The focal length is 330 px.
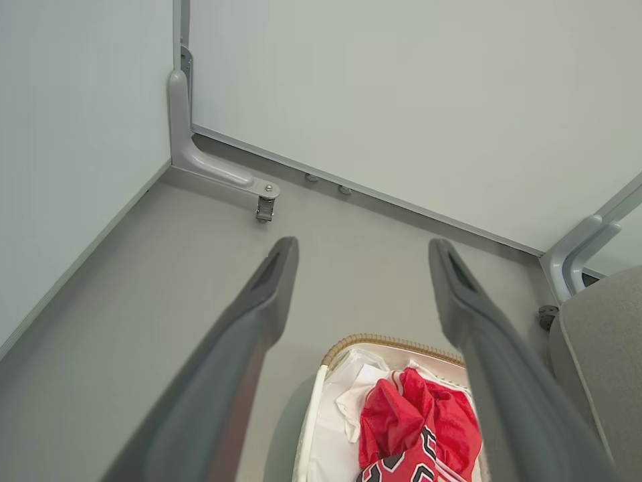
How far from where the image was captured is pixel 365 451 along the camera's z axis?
0.410 m

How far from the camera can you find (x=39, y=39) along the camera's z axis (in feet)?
0.936

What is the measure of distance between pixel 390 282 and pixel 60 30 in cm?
62.0

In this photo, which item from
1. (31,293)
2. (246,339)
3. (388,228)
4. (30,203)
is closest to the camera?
(246,339)

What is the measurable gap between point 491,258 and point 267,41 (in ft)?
2.409

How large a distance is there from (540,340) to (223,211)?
76.1cm

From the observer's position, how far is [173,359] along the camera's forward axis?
0.496 meters

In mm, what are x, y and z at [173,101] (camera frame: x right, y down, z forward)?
(-235, -224, 536)

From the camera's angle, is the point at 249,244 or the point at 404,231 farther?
the point at 404,231

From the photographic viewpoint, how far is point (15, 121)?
11.67 inches

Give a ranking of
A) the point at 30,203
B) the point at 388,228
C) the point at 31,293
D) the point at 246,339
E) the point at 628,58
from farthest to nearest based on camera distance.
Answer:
the point at 388,228 > the point at 628,58 > the point at 31,293 > the point at 30,203 > the point at 246,339

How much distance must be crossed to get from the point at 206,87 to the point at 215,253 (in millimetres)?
325

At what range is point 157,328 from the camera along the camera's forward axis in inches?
20.37

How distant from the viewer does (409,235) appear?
80.5 cm

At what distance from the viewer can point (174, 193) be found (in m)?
0.687

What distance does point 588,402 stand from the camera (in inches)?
19.65

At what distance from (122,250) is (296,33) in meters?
0.473

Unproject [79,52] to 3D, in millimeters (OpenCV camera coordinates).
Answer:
(-241, -189, 333)

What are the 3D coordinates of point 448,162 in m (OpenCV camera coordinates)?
(0.272, -0.168, 0.668)

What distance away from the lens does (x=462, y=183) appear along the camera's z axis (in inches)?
27.44

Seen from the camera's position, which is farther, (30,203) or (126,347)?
(126,347)

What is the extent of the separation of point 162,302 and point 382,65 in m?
0.544
